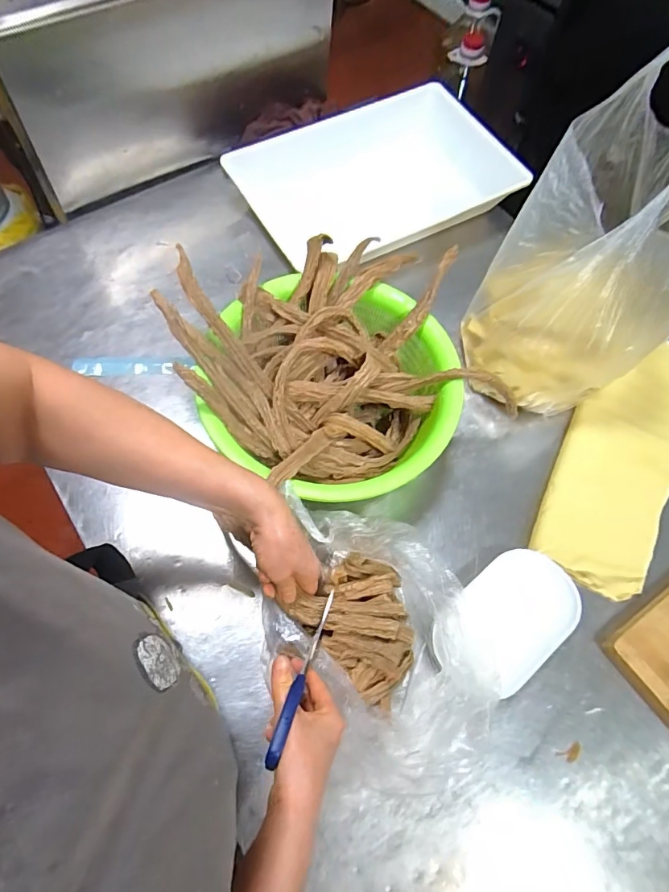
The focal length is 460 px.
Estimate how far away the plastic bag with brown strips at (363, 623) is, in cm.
45.7
